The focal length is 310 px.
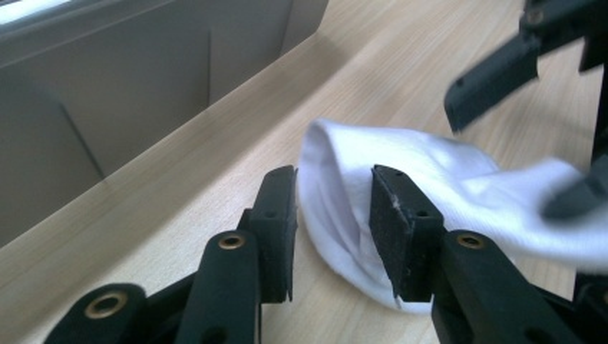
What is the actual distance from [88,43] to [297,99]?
11.5cm

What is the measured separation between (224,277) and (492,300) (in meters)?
0.047

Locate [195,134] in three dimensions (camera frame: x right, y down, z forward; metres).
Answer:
(-0.054, -0.019, 0.154)

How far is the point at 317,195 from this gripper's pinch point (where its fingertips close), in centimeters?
1.6

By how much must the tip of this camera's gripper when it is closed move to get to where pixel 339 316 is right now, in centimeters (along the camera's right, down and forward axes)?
(0.5, 5.2, 1.4)

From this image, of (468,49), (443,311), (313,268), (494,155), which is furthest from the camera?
(468,49)

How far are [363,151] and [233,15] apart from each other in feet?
0.255

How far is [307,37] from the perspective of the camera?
0.213 meters

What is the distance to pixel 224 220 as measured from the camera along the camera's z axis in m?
0.136

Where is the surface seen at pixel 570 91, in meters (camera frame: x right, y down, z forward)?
(0.229, -0.070, 0.266)

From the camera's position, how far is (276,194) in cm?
8.3

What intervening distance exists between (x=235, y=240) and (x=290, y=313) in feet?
0.228

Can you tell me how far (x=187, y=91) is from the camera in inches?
5.38

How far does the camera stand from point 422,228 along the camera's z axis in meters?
0.071

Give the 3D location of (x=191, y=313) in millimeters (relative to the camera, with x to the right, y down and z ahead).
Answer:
(-18, 23, 50)

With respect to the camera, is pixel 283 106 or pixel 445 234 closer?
pixel 445 234

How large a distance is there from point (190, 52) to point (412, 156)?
92 millimetres

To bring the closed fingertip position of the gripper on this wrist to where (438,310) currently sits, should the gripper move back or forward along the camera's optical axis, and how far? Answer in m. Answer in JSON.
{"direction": "back", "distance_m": 0.043}

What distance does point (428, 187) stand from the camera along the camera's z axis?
0.097 m

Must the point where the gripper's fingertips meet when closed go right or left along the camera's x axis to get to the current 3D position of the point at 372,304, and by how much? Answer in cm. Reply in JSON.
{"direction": "right", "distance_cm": 2.0}

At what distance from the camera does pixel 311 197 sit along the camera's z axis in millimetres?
129

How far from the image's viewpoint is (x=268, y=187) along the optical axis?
0.286 feet

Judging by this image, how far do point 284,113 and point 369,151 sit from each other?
7.8 centimetres

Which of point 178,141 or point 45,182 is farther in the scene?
point 178,141

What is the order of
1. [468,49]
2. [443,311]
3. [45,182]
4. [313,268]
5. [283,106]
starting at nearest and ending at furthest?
1. [443,311]
2. [45,182]
3. [313,268]
4. [283,106]
5. [468,49]

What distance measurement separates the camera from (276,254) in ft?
0.240

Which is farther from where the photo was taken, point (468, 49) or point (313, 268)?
point (468, 49)
